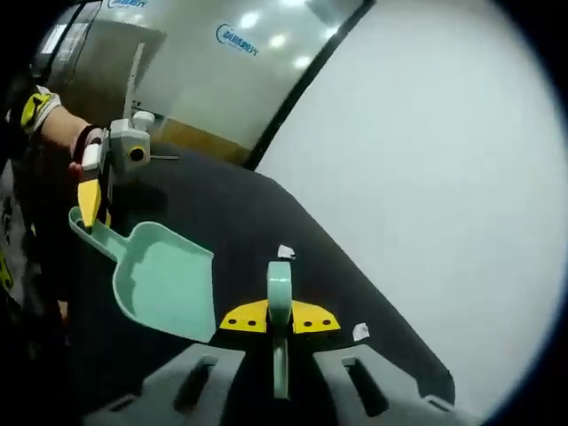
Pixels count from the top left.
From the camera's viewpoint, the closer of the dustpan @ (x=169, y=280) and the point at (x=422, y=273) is the dustpan @ (x=169, y=280).
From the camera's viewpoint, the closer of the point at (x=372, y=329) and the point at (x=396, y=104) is the point at (x=372, y=329).
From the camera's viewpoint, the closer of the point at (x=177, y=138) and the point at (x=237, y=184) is the point at (x=237, y=184).
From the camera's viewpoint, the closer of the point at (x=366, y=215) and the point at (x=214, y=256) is the point at (x=214, y=256).
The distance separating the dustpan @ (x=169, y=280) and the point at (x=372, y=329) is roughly 38.5 cm.
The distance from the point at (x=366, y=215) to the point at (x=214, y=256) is 49.9 cm.
